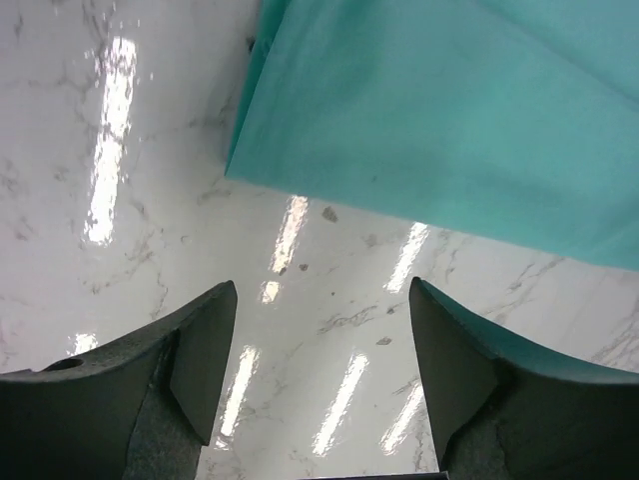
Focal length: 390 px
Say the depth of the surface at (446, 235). 23.9 cm.
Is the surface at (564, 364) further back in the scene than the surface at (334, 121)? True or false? False.
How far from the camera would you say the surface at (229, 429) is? 25.9 cm.
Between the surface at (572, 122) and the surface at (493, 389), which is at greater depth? The surface at (572, 122).
